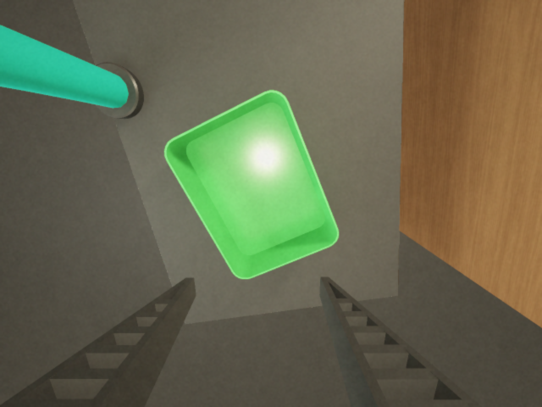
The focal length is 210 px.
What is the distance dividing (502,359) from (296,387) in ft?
5.132

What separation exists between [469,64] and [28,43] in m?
0.761

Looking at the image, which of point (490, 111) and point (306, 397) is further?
point (306, 397)

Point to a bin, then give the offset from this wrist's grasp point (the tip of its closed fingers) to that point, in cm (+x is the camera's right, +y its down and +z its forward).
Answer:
[254,186], offset (-2.7, -8.5, 31.5)

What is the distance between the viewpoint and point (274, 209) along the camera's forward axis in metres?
0.452

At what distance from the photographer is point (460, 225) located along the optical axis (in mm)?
558

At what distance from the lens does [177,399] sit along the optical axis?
1.655 m

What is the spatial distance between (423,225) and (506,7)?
21.62 inches

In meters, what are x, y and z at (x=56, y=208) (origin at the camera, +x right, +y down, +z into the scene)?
(-1.237, 0.027, 1.194)

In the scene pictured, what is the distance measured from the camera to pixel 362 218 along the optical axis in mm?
463

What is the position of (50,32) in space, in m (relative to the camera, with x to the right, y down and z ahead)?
(-1.016, -0.786, 0.954)

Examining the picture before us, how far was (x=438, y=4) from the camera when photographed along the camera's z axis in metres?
0.524

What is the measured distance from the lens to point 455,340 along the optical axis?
150.1cm

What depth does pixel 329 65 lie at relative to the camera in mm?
378

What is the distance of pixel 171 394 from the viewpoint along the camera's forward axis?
1638 mm

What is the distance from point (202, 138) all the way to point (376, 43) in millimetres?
360

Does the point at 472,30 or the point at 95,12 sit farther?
the point at 472,30
